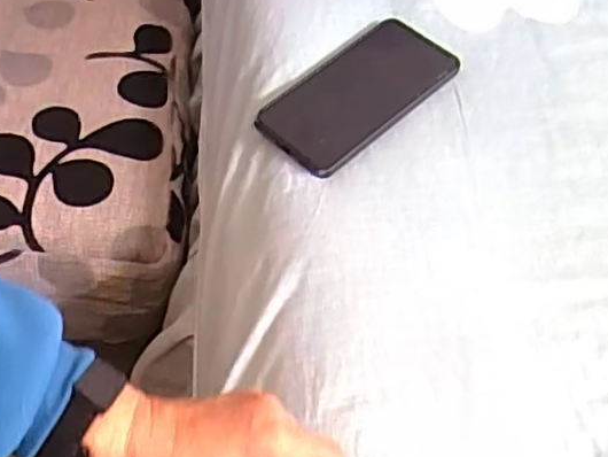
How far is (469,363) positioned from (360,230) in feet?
0.384

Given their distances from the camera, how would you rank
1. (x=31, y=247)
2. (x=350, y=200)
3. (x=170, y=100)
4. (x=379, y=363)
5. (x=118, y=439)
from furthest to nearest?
1. (x=170, y=100)
2. (x=31, y=247)
3. (x=350, y=200)
4. (x=379, y=363)
5. (x=118, y=439)

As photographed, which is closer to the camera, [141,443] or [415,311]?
[141,443]

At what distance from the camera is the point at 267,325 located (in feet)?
1.665

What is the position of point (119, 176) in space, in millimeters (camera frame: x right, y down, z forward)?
(-158, -45, 652)

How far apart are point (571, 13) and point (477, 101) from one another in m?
0.164

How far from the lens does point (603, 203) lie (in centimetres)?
58.4

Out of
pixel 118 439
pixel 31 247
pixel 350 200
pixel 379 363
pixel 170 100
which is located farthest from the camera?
pixel 170 100

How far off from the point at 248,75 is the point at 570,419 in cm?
35.7

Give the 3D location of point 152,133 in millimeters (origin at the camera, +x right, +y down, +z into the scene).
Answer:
(-138, -86, 689)

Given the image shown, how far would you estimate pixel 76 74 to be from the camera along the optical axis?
70.6 cm

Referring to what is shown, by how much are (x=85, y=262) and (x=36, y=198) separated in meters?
0.066

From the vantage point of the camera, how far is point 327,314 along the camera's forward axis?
0.506 m

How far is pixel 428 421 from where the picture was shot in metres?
0.477

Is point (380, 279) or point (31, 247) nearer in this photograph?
point (380, 279)

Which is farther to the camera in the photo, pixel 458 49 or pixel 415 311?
pixel 458 49

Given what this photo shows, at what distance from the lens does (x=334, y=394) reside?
472 mm

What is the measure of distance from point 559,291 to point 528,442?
113 mm

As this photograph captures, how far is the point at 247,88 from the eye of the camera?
632 millimetres

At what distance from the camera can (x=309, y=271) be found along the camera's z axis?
1.717 feet

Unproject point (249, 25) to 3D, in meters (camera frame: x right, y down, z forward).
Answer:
(-0.048, -0.176, 0.672)

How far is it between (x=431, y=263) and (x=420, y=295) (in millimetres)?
29

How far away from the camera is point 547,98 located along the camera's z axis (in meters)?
0.636
